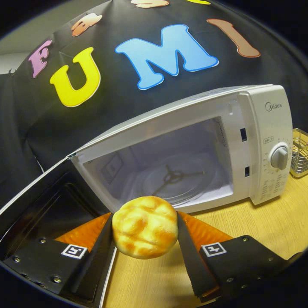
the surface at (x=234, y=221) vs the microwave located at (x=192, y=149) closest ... surface at (x=234, y=221)
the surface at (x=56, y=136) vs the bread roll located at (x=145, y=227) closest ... bread roll located at (x=145, y=227)
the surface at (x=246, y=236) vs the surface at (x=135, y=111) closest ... surface at (x=246, y=236)
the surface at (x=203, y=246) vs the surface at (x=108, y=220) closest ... surface at (x=203, y=246)
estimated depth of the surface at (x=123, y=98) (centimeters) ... 49
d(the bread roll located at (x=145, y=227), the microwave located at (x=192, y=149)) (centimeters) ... 36
